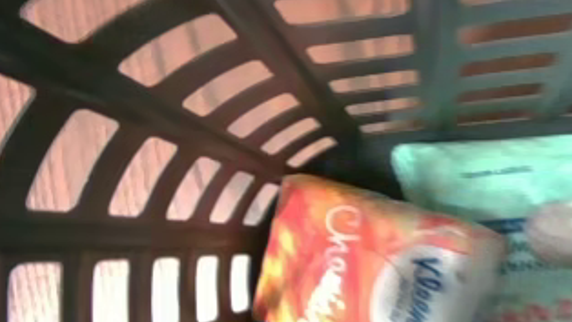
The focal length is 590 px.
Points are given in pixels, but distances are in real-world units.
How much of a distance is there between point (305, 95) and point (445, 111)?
4.7cm

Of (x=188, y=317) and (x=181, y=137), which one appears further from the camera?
(x=188, y=317)

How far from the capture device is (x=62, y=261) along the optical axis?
0.411 feet

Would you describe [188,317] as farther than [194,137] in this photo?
Yes

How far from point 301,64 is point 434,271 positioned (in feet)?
0.226

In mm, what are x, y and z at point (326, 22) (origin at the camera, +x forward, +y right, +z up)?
(118, 8, 27)

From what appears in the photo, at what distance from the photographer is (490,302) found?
0.171 m

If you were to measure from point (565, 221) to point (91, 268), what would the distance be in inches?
5.34

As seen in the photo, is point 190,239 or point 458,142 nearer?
point 190,239

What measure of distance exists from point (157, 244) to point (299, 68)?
5.7cm

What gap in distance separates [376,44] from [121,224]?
70mm

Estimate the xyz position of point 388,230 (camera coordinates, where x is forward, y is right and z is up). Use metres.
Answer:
(0.171, 0.030, -0.020)

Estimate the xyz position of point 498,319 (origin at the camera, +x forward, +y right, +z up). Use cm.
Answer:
(17.8, 6.7, -5.1)

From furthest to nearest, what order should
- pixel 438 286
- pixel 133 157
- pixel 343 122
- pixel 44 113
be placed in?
pixel 343 122 → pixel 438 286 → pixel 133 157 → pixel 44 113

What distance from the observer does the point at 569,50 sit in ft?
0.431

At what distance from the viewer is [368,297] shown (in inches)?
6.66

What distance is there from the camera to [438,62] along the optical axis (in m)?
0.137

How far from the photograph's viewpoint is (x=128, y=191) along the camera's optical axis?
13.9 centimetres

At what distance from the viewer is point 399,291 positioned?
165 mm

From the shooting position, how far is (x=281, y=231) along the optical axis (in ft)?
0.636

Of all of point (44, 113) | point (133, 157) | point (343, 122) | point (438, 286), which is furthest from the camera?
point (343, 122)

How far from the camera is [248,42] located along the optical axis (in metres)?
0.124

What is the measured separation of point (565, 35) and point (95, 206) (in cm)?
10.8
